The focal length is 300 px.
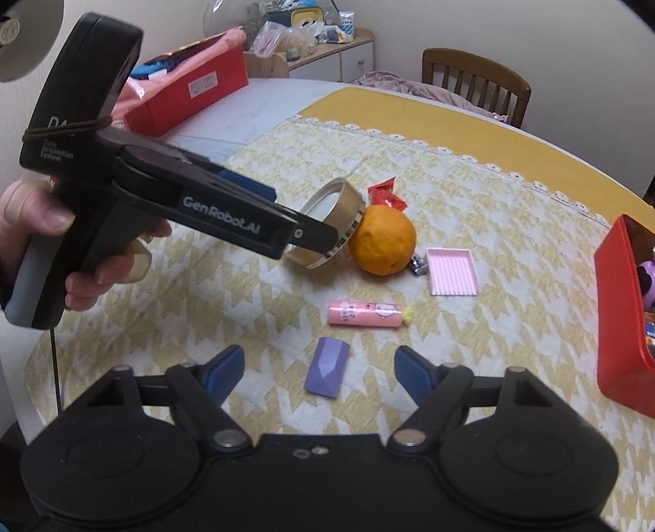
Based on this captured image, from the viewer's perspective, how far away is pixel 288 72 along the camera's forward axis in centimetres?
62.4

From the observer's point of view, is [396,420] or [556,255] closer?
[396,420]

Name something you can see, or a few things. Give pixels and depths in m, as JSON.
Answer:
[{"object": "pink tube", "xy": [364, 314], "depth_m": 0.212}, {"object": "orange", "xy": [383, 242], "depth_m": 0.215}, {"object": "purple block", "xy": [328, 373], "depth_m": 0.191}, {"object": "yellow-patterned bench", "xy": [491, 213], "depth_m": 0.288}]

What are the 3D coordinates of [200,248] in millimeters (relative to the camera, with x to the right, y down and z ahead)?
(-119, -31, 285)

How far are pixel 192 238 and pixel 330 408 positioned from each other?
217 mm

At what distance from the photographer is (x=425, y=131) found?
1.313 ft

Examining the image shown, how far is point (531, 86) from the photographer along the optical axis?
74.3 centimetres

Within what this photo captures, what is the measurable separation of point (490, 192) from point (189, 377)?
0.356 meters

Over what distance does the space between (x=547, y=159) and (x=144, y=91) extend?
643 mm

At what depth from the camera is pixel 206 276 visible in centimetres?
26.4

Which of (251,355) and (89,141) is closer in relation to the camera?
(89,141)

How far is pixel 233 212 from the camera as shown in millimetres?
120

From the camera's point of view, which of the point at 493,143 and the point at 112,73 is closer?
the point at 112,73

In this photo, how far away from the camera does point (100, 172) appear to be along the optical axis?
4.00 inches

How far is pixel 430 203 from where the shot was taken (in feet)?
0.993

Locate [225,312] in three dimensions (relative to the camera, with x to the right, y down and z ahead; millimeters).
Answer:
(-77, 27, 239)

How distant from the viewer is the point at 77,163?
9.4 cm

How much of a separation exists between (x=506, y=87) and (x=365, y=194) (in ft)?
2.836
